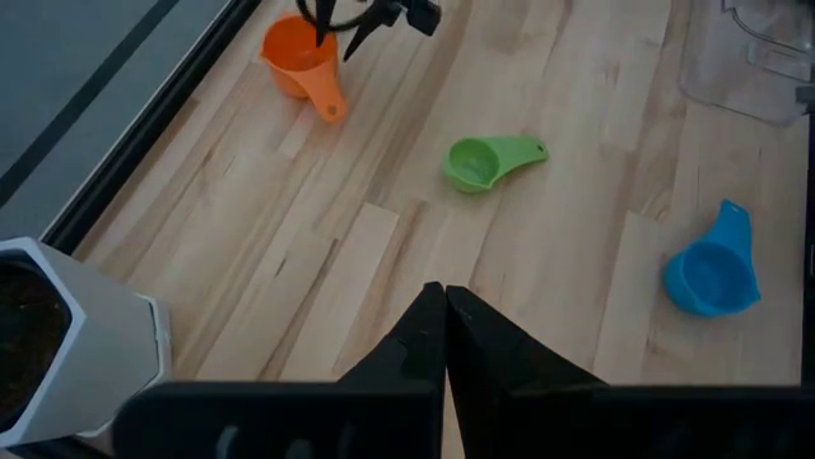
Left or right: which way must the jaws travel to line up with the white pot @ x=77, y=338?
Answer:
left
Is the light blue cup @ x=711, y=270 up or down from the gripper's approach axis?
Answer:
down
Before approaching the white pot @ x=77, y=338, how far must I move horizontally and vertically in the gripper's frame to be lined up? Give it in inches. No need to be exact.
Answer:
left by 9 inches, down by 4 inches
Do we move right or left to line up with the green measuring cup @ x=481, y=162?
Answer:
right
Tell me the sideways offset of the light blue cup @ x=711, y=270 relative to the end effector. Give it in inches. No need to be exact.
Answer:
right by 12 inches
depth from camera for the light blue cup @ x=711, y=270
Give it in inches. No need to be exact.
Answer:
16 inches
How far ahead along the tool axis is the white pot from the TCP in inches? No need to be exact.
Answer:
5 inches
